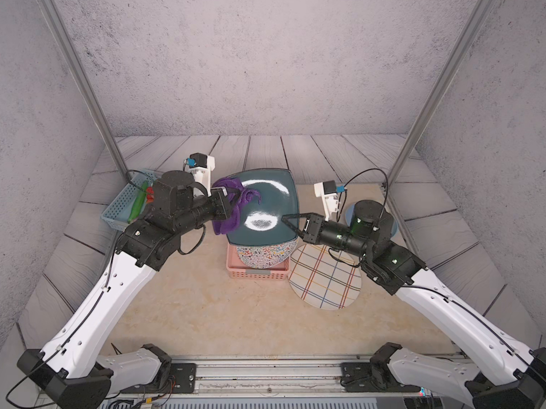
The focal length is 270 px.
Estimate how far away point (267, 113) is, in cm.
101.1
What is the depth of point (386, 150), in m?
1.141
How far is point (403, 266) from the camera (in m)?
0.496
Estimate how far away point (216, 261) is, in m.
0.983
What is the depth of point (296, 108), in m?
0.997
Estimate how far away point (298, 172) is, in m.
1.229
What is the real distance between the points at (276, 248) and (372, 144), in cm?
60.3
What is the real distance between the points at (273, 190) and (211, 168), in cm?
16.8
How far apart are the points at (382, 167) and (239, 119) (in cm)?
67.6
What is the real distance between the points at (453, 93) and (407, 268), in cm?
72.5
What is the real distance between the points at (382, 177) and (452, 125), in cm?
39.2
